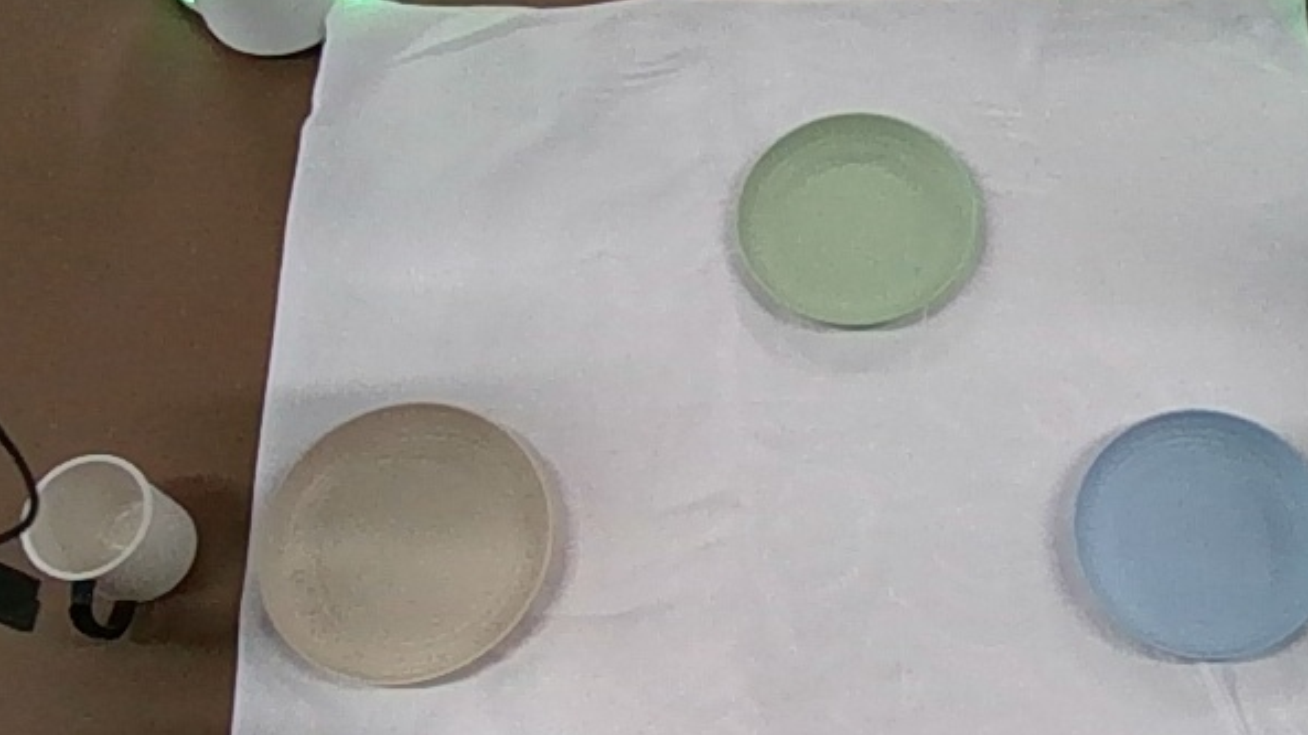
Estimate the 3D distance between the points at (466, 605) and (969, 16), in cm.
66.5
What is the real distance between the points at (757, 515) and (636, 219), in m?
0.286
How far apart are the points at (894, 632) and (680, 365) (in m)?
0.278
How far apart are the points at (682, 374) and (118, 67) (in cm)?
59.9
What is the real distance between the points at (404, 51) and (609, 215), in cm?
25.6
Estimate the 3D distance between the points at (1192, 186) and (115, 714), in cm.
94.9
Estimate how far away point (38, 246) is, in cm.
123.1
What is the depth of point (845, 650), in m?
1.091
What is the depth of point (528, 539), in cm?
111.3
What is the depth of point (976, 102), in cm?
125.3
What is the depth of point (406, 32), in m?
1.281
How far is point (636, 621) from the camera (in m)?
1.094
